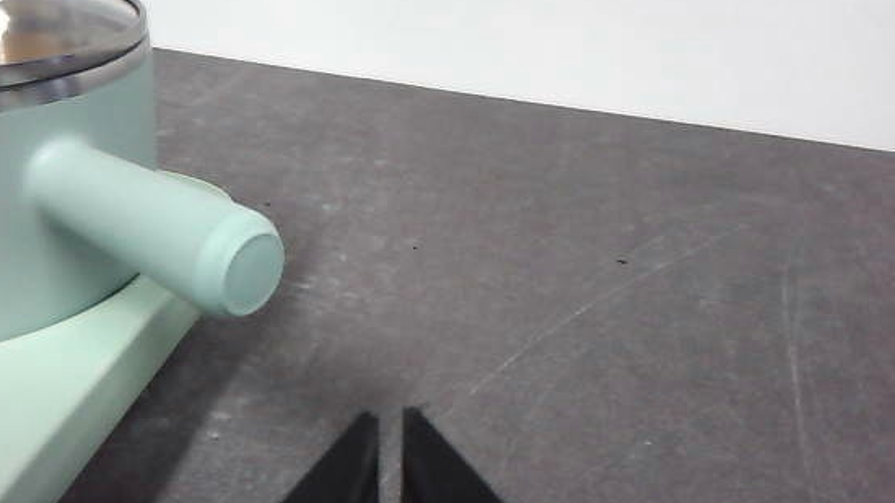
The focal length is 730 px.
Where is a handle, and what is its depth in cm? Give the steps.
Pixel: (205, 246)
Opposite edges: (129, 264), (182, 178)
Size in pixels = sqrt((182 - 129)^2 + (264 - 178)^2) = 101 px
Physical size ≈ 2.9 cm
Depth = focal length * physical size / size in pixels = 730 * 2.9 / 101 = 21.0 cm
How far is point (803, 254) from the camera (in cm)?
47.9
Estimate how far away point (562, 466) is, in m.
0.301
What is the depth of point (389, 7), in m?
0.695
